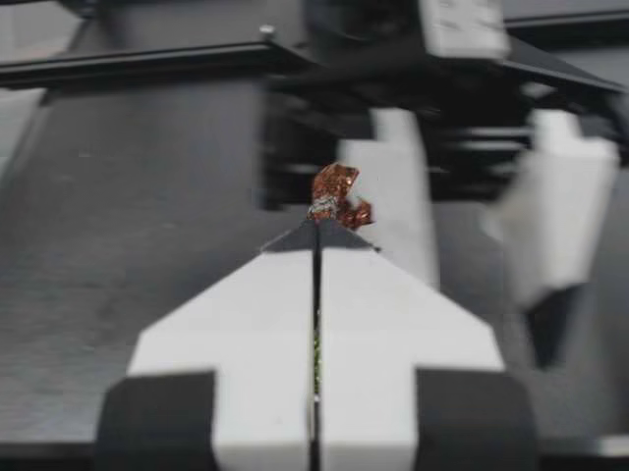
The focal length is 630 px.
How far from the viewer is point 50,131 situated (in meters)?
0.56

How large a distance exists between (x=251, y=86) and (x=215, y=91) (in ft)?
0.11

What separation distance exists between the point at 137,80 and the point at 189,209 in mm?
195

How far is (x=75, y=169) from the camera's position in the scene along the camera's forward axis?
525mm

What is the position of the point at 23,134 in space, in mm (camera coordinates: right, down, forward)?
(-261, -100, 566)

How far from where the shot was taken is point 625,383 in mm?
354

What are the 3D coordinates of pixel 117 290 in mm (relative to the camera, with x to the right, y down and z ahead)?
(-134, 32, 434)

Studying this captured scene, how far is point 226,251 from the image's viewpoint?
0.45 meters

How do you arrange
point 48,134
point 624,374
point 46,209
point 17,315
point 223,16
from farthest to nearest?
1. point 223,16
2. point 48,134
3. point 46,209
4. point 17,315
5. point 624,374

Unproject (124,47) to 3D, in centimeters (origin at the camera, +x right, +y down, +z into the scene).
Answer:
(-19.5, -20.5, 65.0)

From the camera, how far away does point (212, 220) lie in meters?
0.47

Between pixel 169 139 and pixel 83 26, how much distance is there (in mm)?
250

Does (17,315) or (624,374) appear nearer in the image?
(624,374)

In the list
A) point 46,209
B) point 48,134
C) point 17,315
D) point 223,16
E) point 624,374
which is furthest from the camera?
point 223,16

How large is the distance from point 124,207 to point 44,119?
0.16 metres

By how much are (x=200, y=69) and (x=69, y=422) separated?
1.194 ft

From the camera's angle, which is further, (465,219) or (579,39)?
(579,39)

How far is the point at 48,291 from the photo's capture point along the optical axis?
440mm

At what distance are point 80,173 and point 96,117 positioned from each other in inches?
2.97

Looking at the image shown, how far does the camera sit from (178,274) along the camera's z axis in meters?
0.44

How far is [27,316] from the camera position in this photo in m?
0.43

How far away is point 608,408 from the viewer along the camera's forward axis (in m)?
0.34

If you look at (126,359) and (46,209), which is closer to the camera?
(126,359)
